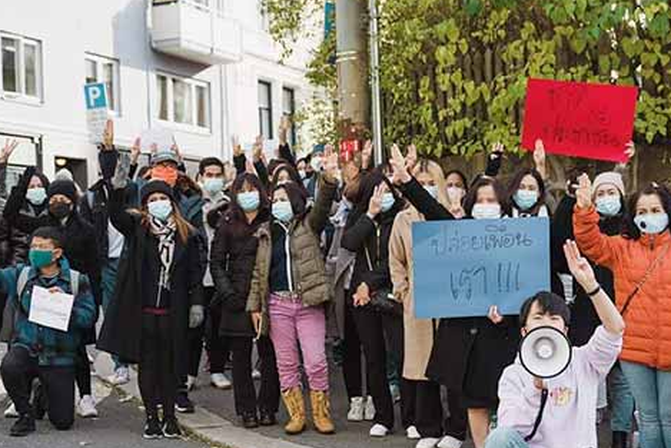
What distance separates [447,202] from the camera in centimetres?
870

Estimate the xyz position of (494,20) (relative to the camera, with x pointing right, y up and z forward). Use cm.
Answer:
(137, 175, 1042)

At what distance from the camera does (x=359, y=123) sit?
10.8m

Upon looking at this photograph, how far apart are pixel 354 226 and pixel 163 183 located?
150cm

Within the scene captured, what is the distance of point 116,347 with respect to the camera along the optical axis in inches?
353

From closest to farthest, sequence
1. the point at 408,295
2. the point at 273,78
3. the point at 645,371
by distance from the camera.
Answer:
the point at 645,371
the point at 408,295
the point at 273,78

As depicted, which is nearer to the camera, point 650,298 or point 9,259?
point 650,298

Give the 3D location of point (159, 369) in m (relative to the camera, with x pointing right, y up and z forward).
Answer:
(-1.29, -1.07, 8.93)

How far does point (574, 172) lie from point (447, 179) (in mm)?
1611

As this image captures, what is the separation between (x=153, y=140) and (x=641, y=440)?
630cm

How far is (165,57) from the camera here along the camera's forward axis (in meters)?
33.9

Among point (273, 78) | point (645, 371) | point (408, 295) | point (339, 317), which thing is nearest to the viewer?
point (645, 371)

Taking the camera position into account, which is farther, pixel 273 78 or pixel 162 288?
pixel 273 78

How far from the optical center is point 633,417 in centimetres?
809

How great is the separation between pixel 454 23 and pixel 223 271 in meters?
3.18

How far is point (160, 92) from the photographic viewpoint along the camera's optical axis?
112ft

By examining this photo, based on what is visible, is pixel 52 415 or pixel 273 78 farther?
pixel 273 78

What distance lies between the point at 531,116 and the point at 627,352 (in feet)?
6.99

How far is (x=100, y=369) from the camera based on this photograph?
1178 centimetres

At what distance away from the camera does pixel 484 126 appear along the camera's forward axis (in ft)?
34.7

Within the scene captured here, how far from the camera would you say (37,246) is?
368 inches

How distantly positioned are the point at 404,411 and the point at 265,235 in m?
1.67

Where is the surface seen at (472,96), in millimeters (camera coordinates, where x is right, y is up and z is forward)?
(1204, 1116, 10597)
